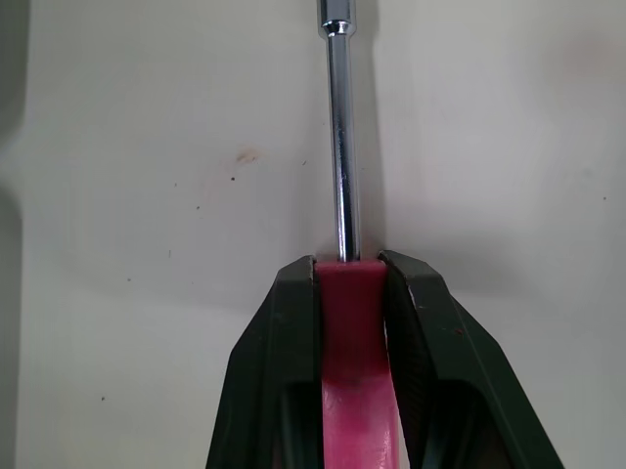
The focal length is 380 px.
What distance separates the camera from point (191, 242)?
0.110 meters

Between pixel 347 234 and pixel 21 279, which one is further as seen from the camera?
pixel 21 279

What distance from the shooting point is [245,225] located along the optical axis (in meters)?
0.107

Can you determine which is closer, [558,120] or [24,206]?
[558,120]

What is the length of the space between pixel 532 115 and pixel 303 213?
0.063m

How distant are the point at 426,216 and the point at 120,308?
94mm

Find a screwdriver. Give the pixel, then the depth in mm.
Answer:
(340, 147), 99 mm

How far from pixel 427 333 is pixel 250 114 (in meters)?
0.073

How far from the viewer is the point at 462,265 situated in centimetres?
9.8

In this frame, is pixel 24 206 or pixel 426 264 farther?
pixel 24 206

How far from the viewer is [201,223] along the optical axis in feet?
0.359

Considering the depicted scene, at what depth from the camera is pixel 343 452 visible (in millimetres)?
93

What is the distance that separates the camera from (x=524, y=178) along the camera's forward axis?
9.6cm

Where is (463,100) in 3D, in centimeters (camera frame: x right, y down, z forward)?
(3.7, -3.4, 9.6)

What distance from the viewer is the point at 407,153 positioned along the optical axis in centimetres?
9.9

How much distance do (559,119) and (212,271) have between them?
0.326 ft

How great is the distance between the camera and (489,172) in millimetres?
97

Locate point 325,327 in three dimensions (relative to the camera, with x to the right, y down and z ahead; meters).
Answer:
(0.002, 0.022, 0.089)
